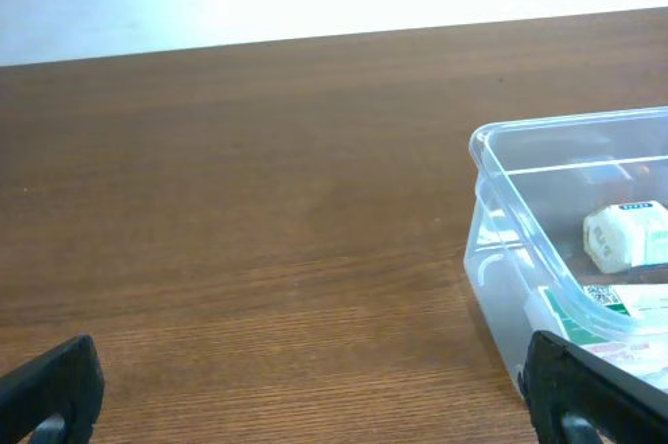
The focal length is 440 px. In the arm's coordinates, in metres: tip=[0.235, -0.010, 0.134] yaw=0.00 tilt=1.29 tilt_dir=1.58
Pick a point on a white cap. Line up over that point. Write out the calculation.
White cap: at (633, 230)
Where the gripper would land: below the image
Error right in the image ≈ 0.183 m
Error up in the image ≈ 0.132 m
Image right, in the arm's axes = (cos(yaw), sin(yaw)) = (cos(0.00), sin(0.00)) = (1.000, 0.000)
Image up, in the arm's axes = (-sin(yaw), cos(yaw)) = (0.000, 1.000)
Move = error right × image right + error up × image up = 0.183 × (1.000, 0.000) + 0.132 × (0.000, 1.000) = (0.183, 0.132) m
Target = tip + move = (0.235, -0.010) + (0.183, 0.132) = (0.418, 0.122) m
Distance to move = √(0.183² + 0.132²) = 0.226 m
Lined up before moving (within 0.02 m)? 0.226 ≥ 0.02, so no
